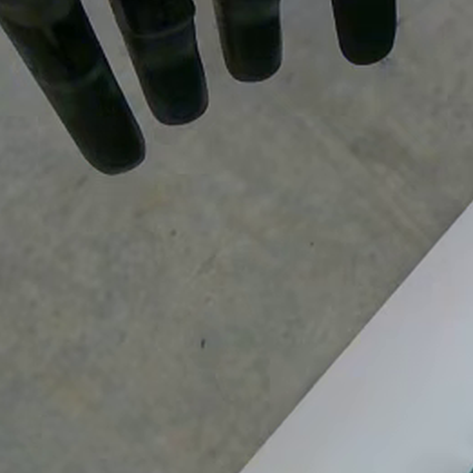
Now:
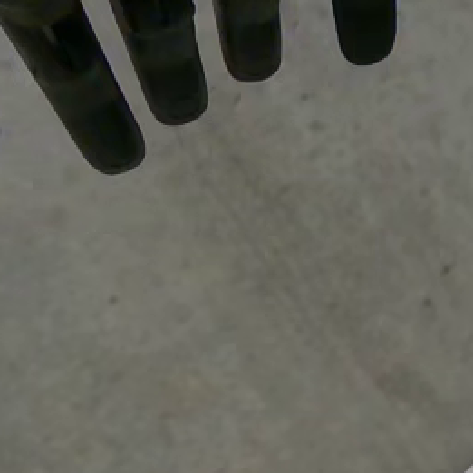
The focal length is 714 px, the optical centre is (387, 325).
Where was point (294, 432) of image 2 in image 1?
[276, 209]
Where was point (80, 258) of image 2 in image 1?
[12, 55]
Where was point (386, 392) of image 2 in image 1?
[361, 157]
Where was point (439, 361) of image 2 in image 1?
[408, 119]
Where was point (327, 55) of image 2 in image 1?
out of view
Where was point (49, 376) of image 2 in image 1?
[12, 185]
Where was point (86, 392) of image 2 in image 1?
[55, 197]
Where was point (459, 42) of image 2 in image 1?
out of view
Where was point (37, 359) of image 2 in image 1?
out of view
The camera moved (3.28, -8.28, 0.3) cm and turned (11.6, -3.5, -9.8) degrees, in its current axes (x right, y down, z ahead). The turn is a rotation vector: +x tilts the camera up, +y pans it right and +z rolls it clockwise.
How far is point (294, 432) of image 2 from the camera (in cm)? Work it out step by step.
In image 1: (276, 209)
Lens distortion: small
Corrected for the turn = (276, 209) rotated by (-11.6, 3.5, 9.8) degrees = (330, 341)
Disparity in y = 341 - 432 = -91 px
Pixels from centre = 341 - 325 = 16 px
Depth = (focal length × move down - pixels from centre × move ahead) / disparity = (714 × (-8.28) - 16 × 0.3) / (-91) = (-5911.92 - 4.8) / (-91) = -5916.72 / (-91) = 65.0 cm
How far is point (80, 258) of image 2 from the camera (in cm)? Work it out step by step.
In image 1: (12, 55)
Lens distortion: too large to triangulate
Estimated depth ≈ 60.4 cm
